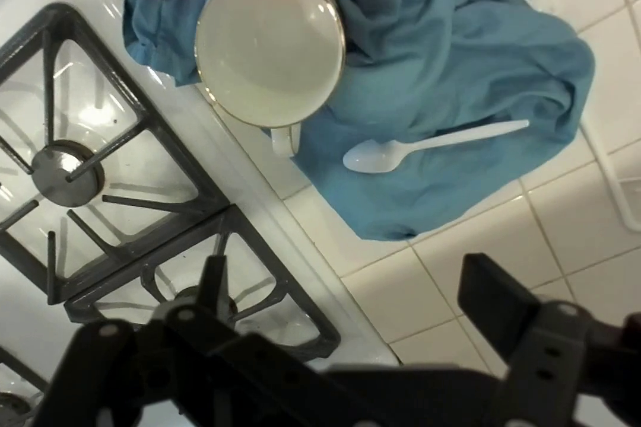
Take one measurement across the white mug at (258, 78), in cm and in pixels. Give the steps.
Actual size ≈ 8.7 cm
Edges: (200, 78), (339, 78)
Apparent size = 339 - 200 = 139 px
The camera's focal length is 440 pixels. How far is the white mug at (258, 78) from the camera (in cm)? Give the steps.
Distance from the camera = focal length * actual size / apparent size = 440 * 8.7 / 139 = 27.5 cm
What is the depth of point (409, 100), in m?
0.309
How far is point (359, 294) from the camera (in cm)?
48.7
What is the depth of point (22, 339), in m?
0.589
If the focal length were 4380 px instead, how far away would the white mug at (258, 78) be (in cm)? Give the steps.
Distance from the camera = focal length * actual size / apparent size = 4380 * 8.7 / 139 = 274.1 cm
